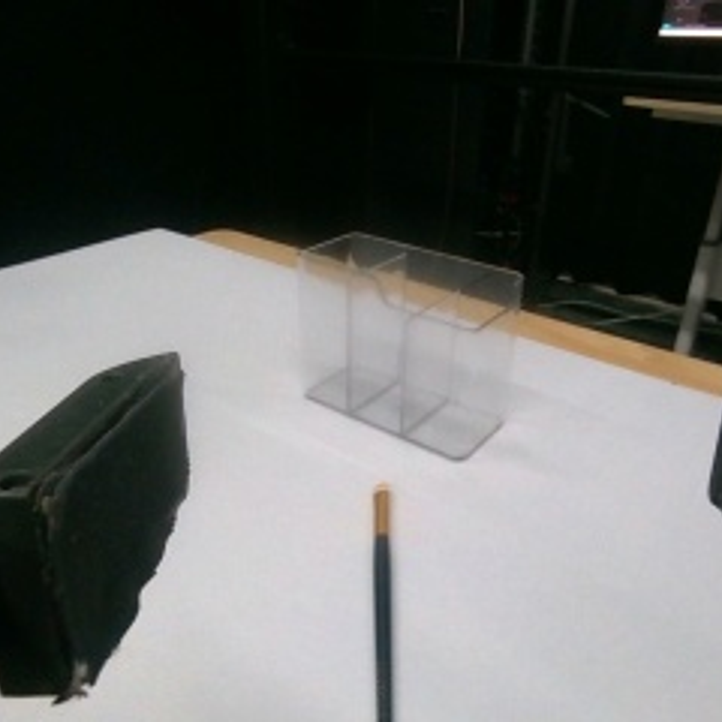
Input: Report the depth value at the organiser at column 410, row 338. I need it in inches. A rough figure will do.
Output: That's 15in.
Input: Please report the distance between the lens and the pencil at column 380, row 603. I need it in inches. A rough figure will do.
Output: I'd say 11in.
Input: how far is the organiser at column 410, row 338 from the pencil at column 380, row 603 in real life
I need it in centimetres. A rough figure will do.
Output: Best guess: 15cm.
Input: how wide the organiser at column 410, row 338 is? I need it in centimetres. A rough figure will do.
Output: Roughly 13cm.
